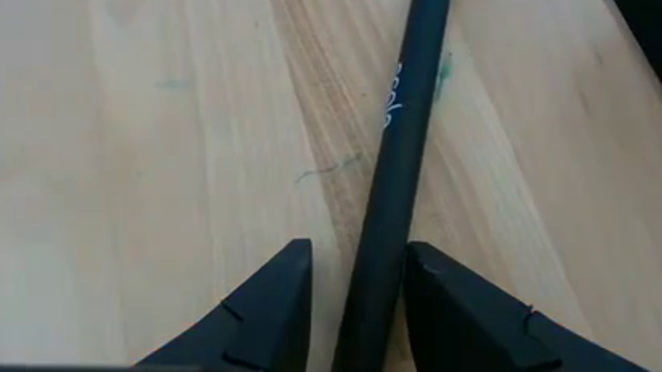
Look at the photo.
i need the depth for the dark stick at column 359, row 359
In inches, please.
4
